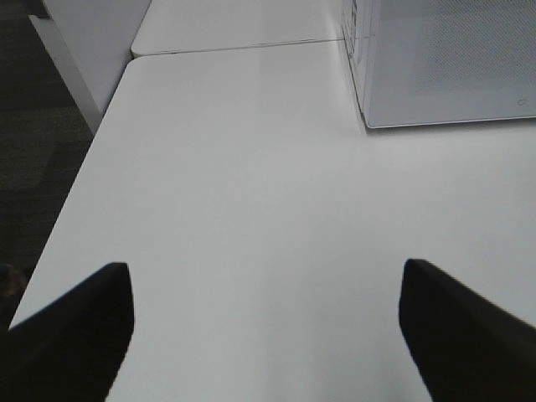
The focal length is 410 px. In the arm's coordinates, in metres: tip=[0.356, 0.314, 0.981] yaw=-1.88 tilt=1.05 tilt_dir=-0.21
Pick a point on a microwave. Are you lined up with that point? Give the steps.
Microwave: pixel (434, 62)
Going straight down, the gripper lands: below the picture
Error right in the picture ≈ 0.150 m
Error up in the picture ≈ 0.312 m
Picture right, in the arm's axes = (cos(yaw), sin(yaw)) = (cos(-1.88), sin(-1.88)) = (-0.304, -0.953)
Picture up, in the arm's axes = (-sin(yaw), cos(yaw)) = (0.953, -0.304)
Move = error right * picture right + error up * picture up = 0.150 * (-0.304, -0.953) + 0.312 * (0.953, -0.304) = (0.252, -0.238) m
New position = tip + move = (0.356, 0.314) + (0.252, -0.238) = (0.608, 0.076) m
Length of the move = sqrt(0.252^2 + (-0.238)^2) = 0.347 m
Lined up (within 0.02 m)? 0.347 >= 0.02, so no
